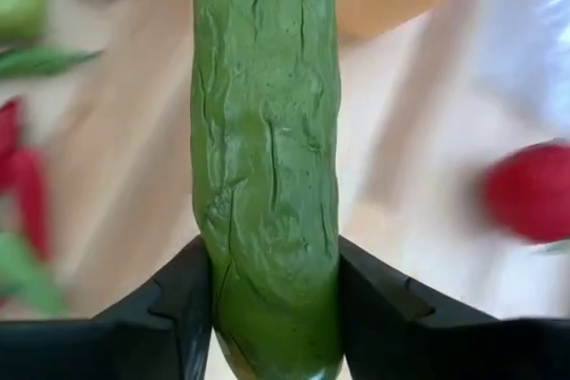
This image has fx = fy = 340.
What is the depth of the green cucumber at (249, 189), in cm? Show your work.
True size ≈ 3.8 cm
Edge pixels: (194, 190), (337, 189)
Size in the image = √((337 - 194)² + (190 - 189)²) = 143 px
Distance = focal length · true size / size in the image = 340 · 3.8 / 143 = 9.0 cm
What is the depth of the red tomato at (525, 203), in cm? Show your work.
True size ≈ 5.9 cm
Edge pixels: (525, 148), (525, 239)
Size in the image = 239 - 148 = 91 px
Distance = focal length · true size / size in the image = 340 · 5.9 / 91 = 22.0 cm
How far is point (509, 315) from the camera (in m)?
0.26
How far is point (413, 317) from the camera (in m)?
0.06
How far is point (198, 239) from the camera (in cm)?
10.0
